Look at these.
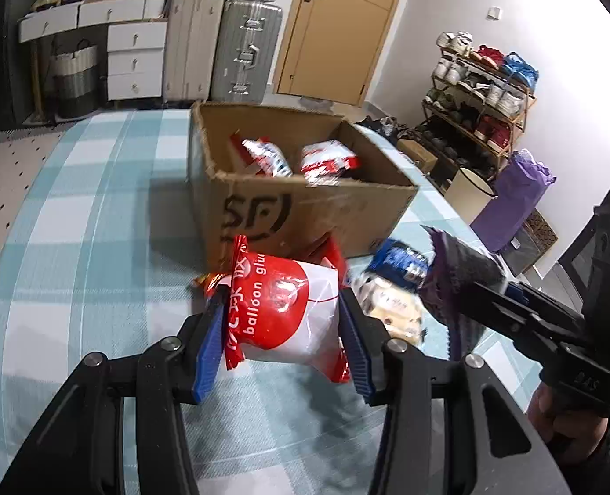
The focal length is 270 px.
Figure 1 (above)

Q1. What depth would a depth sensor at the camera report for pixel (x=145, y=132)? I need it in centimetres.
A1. 47.0

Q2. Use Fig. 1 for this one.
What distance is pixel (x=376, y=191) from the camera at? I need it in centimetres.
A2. 29.1

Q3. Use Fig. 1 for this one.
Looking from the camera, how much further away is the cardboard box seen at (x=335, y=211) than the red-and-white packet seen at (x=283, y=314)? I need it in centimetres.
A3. 18.2

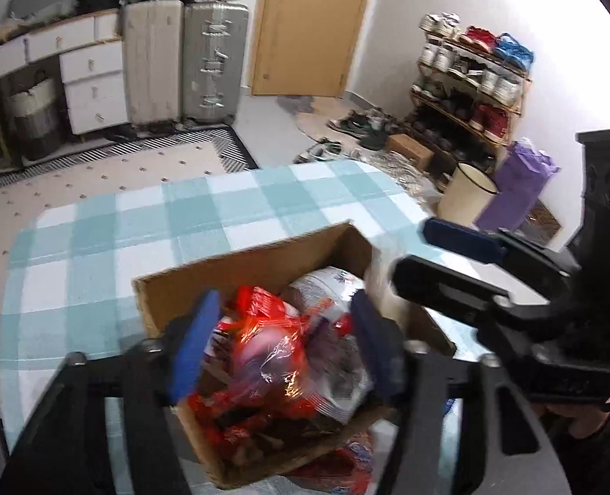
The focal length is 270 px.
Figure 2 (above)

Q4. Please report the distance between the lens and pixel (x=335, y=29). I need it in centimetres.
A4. 231.7

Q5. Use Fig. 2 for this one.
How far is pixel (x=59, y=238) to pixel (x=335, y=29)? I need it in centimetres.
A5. 324.8

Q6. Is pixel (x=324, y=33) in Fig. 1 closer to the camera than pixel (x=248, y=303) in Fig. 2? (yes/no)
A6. no

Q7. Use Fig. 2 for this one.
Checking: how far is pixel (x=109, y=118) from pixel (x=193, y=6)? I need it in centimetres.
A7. 99.6

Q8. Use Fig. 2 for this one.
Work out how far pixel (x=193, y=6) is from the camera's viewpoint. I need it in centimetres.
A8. 113.2

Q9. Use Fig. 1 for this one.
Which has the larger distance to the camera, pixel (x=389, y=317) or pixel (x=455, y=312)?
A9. pixel (x=389, y=317)

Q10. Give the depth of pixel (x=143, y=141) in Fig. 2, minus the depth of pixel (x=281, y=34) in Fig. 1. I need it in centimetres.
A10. -62.8

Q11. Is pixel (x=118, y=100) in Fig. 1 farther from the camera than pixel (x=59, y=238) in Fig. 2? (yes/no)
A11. yes

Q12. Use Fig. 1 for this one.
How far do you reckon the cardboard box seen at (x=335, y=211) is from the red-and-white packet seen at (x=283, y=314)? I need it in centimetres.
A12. 19.9

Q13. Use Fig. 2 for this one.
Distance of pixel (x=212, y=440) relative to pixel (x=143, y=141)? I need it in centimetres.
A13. 198.0

